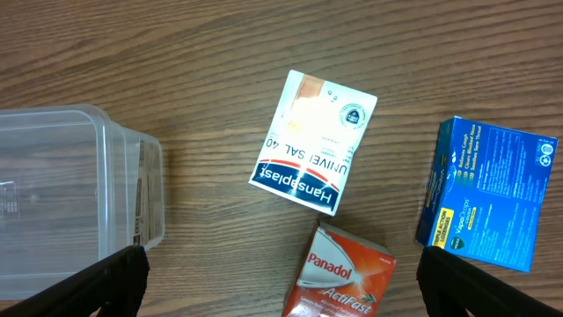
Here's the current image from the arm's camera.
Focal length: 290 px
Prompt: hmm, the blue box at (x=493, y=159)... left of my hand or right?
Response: Right, I think.

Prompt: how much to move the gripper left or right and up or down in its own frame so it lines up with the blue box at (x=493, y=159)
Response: Move 17.6 cm right and 2.7 cm down.

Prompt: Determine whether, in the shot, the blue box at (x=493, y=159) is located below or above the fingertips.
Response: The blue box at (x=493, y=159) appears above the fingertips in the shot.

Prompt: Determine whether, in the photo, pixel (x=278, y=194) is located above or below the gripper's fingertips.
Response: Pixel (x=278, y=194) appears above the gripper's fingertips in the photo.

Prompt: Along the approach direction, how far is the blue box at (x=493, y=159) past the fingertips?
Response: Around 14.0 cm to go.

